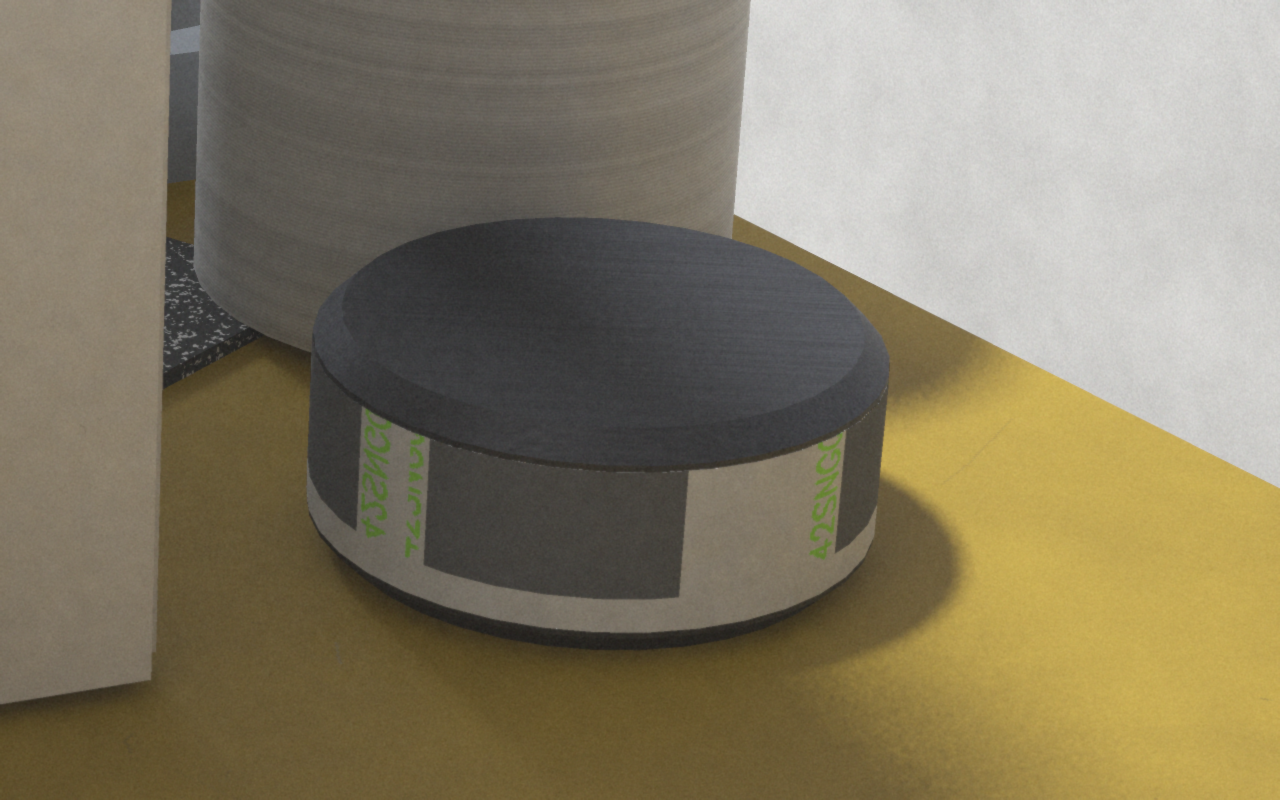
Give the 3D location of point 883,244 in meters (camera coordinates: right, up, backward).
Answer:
(0.065, 0.041, -1.205)

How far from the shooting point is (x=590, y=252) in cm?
68.5

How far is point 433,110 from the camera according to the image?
700 mm

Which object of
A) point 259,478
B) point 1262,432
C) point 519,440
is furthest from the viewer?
point 1262,432

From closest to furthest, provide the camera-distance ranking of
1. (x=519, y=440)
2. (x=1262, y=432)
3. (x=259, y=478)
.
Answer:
(x=519, y=440) → (x=259, y=478) → (x=1262, y=432)

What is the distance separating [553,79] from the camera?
0.700 meters

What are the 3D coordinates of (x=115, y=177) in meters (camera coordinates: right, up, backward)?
(-0.068, 0.029, -0.586)

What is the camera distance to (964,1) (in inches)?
45.67

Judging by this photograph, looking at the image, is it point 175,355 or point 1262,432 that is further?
point 1262,432

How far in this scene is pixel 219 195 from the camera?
73.1 centimetres

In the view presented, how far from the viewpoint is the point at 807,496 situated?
64.2 cm

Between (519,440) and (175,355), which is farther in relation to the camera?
(175,355)

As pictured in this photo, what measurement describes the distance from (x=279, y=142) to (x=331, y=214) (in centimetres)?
1.4

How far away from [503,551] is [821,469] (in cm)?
4.7

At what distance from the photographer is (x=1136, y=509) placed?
697 millimetres

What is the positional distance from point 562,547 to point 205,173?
0.133 meters

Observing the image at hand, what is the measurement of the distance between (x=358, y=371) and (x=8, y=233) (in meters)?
0.076

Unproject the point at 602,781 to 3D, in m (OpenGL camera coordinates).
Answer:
(-0.005, -0.051, -0.608)

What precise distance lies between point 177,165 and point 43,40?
8.61 inches

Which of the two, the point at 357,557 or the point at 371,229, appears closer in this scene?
the point at 357,557

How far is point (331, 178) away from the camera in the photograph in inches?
27.96

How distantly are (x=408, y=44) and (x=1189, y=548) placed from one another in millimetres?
142

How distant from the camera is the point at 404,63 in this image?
2.290 ft
